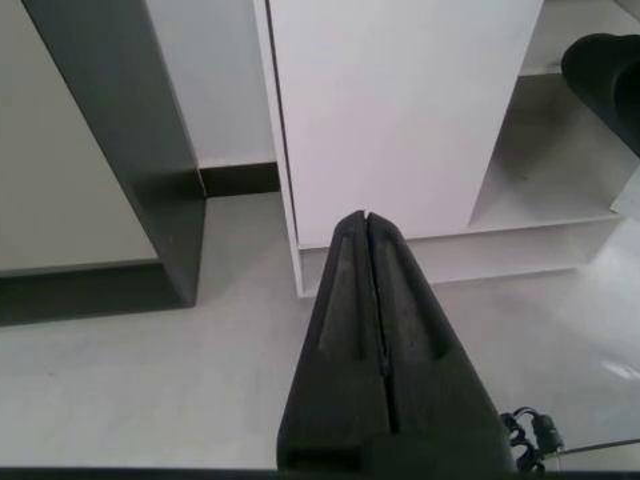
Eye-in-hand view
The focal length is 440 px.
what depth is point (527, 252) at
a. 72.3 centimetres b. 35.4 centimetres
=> a. 72.3 centimetres
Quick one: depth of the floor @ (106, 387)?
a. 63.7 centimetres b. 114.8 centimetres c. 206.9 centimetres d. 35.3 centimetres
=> a. 63.7 centimetres
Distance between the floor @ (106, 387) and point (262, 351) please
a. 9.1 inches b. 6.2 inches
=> a. 9.1 inches
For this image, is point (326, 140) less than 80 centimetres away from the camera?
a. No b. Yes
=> b. Yes
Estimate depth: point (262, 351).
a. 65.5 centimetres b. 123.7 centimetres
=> a. 65.5 centimetres
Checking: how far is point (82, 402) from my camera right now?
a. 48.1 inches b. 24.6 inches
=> b. 24.6 inches
